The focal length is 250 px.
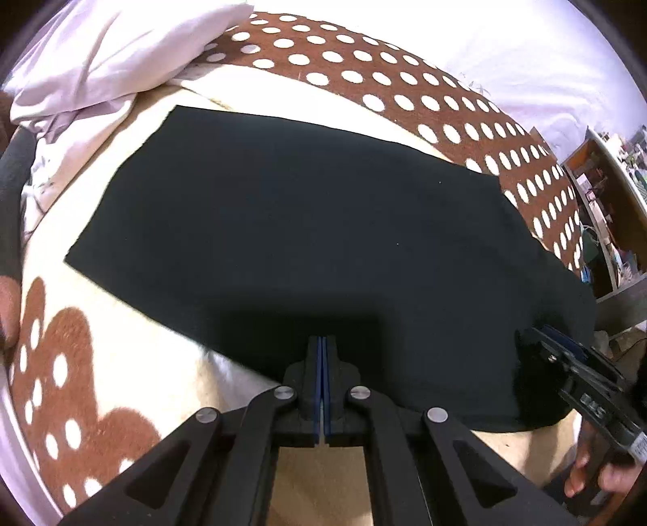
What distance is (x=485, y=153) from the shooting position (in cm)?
23.0

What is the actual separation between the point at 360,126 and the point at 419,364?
0.668 ft

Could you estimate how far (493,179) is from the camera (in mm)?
196

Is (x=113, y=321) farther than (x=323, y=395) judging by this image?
Yes

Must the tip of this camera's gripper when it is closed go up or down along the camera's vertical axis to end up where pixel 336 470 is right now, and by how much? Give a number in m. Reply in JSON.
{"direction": "down", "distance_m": 0.070}

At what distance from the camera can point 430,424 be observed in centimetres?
6.0

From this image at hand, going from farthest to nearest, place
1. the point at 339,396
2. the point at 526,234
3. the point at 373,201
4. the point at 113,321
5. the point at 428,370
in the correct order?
the point at 526,234 → the point at 373,201 → the point at 428,370 → the point at 113,321 → the point at 339,396

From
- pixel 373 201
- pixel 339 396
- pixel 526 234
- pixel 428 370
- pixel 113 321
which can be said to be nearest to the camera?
pixel 339 396

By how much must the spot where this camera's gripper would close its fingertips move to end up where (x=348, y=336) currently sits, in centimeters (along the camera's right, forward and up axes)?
(1.6, 0.0, 0.3)

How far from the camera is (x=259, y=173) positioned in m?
0.151

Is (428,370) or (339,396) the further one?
(428,370)

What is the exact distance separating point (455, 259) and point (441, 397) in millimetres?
96

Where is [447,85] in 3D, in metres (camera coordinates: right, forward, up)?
(0.187, 0.245, 0.281)

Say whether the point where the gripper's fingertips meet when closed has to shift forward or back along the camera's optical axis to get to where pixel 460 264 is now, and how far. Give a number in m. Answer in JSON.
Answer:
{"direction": "forward", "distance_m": 0.030}

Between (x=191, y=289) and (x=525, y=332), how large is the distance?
0.251 meters

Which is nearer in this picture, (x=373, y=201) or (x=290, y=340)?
(x=290, y=340)

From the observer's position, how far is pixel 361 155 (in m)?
0.175

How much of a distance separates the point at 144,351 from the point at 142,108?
234mm

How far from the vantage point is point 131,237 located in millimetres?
119

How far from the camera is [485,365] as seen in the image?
0.459 feet

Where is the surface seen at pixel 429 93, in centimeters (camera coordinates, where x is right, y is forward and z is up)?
(14.2, 23.2, 23.7)

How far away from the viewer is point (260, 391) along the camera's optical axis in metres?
0.112

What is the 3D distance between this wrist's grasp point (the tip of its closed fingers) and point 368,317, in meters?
0.031

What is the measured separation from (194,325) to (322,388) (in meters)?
0.072

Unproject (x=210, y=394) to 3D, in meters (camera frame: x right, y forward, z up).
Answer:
(-0.053, 0.104, -0.057)

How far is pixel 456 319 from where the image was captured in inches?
5.75

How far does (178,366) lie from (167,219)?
3.38 inches
